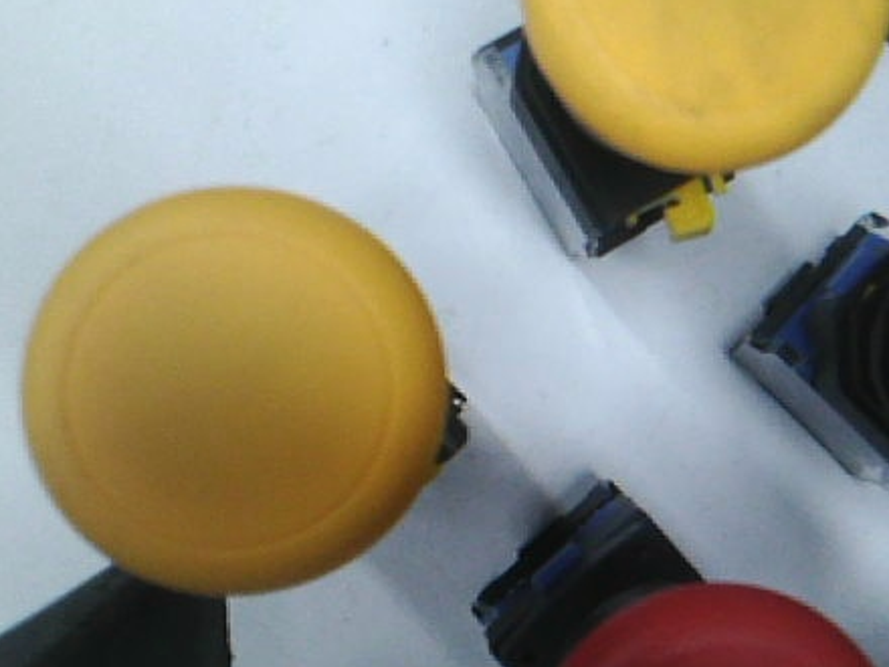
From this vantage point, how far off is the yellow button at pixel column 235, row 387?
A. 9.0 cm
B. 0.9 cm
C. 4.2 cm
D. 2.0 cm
A
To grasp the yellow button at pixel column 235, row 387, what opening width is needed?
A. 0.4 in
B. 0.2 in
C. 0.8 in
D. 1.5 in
D
